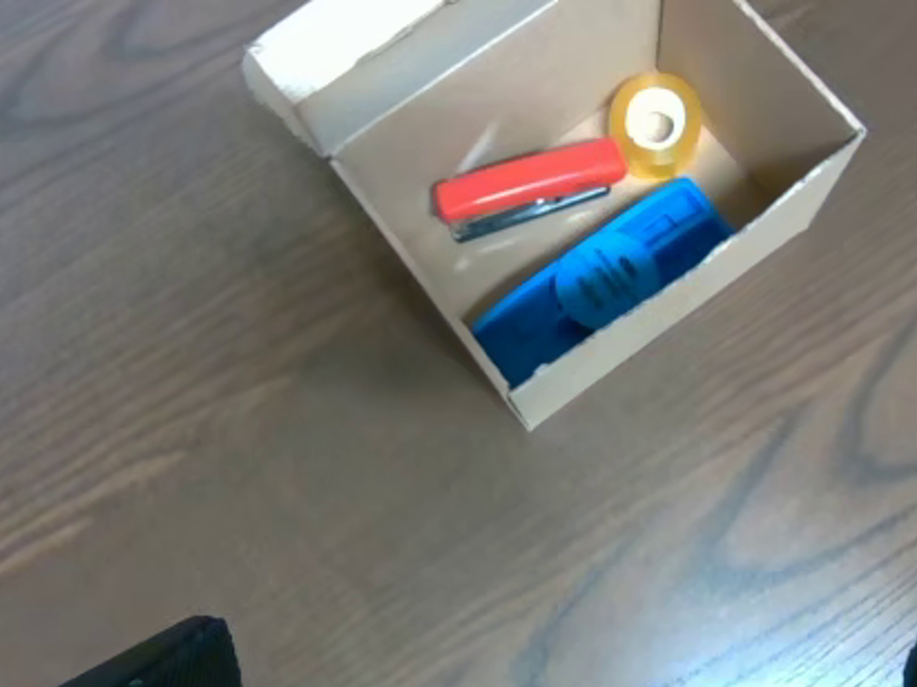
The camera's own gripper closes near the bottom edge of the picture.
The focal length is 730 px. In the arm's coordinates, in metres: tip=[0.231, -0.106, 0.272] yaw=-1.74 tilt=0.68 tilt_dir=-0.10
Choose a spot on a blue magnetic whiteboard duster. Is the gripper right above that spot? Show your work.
Blue magnetic whiteboard duster: pixel (654, 244)
Spot straight below the gripper: (590, 591)
Error right in the picture ≈ 0.034 m
Error up in the picture ≈ 0.176 m
Picture right, in the arm's axes = (cos(yaw), sin(yaw)) = (cos(-1.74), sin(-1.74)) = (-0.168, -0.986)
Picture up, in the arm's axes = (-sin(yaw), cos(yaw)) = (0.986, -0.168)
Move = error right · picture right + error up · picture up = 0.034 · (-0.168, -0.986) + 0.176 · (0.986, -0.168) = (0.168, -0.063) m
Goal = tip + move = (0.231, -0.106) + (0.168, -0.063) = (0.399, -0.169) m
Length of the move = √(0.168² + (-0.063)²) = 0.179 m
Lined up (within 0.02 m)? 0.179 ≥ 0.02, so no
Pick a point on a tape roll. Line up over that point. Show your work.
Tape roll: pixel (654, 123)
Spot straight below the gripper: (590, 591)
Error right in the picture ≈ 0.036 m
Error up in the picture ≈ 0.255 m
Picture right, in the arm's axes = (cos(yaw), sin(yaw)) = (cos(-1.74), sin(-1.74)) = (-0.168, -0.986)
Picture up, in the arm's axes = (-sin(yaw), cos(yaw)) = (0.986, -0.168)
Move = error right · picture right + error up · picture up = 0.036 · (-0.168, -0.986) + 0.255 · (0.986, -0.168) = (0.245, -0.078) m
Goal = tip + move = (0.231, -0.106) + (0.245, -0.078) = (0.476, -0.184) m
Length of the move = √(0.245² + (-0.078)²) = 0.257 m
Lined up before moving (within 0.02 m)? 0.257 ≥ 0.02, so no
